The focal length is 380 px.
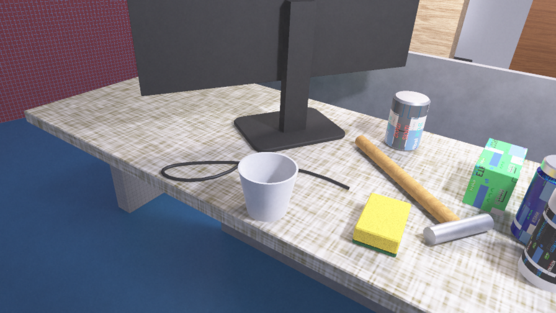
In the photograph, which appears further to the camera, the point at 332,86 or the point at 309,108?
the point at 332,86

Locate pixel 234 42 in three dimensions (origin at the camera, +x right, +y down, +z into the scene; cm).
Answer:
(-8.3, -21.5, 71.4)

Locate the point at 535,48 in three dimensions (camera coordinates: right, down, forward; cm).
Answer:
(114.6, -48.2, 168.6)

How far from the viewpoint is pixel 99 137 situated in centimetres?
80.0

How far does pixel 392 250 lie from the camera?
0.530 m

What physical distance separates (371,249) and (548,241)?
0.218m

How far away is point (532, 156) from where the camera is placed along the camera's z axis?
0.938 meters

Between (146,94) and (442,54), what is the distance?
5.149 ft

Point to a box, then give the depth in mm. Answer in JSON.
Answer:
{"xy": [494, 176], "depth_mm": 606}

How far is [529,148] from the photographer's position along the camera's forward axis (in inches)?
36.81

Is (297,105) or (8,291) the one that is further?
(8,291)

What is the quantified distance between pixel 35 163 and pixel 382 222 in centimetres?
234.9

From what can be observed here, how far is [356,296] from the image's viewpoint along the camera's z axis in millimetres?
1487

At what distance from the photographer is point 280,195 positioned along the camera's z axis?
557 mm

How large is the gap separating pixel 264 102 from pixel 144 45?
0.408 meters

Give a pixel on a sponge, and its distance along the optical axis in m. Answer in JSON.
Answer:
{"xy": [381, 224], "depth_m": 0.548}

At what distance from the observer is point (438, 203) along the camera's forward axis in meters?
0.607

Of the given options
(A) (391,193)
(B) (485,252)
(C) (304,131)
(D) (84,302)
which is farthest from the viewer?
(D) (84,302)

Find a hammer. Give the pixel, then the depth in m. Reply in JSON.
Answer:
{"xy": [428, 201], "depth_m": 0.617}

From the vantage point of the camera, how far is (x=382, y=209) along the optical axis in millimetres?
579
